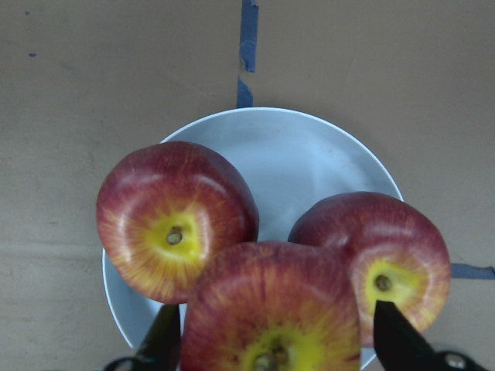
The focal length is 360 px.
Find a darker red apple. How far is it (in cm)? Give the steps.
Position in the image: (174, 204)
Edge pixels: (114, 265), (229, 163)
Span in the image = sqrt((229 - 114)**2 + (265 - 163)**2) = 154 px
True span ~ 6.8 cm
Depth = focal length * true span / span in the image = 360 * 6.8 / 154 = 15.9 cm
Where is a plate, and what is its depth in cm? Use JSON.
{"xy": [296, 160], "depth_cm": 21.7}
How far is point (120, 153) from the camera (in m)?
0.22
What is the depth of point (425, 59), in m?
0.22
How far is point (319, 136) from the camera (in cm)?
20.9
